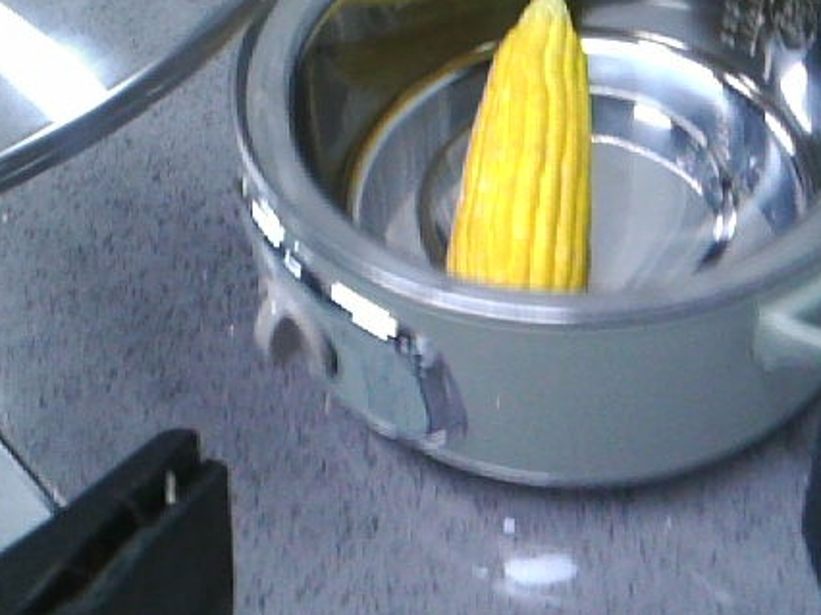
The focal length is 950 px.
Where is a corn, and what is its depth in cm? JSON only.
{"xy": [523, 211], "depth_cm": 33.9}
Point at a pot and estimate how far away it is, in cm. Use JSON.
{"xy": [758, 51], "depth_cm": 39.4}
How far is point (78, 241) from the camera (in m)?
0.47
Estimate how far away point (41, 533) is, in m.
0.09
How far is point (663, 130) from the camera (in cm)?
41.9
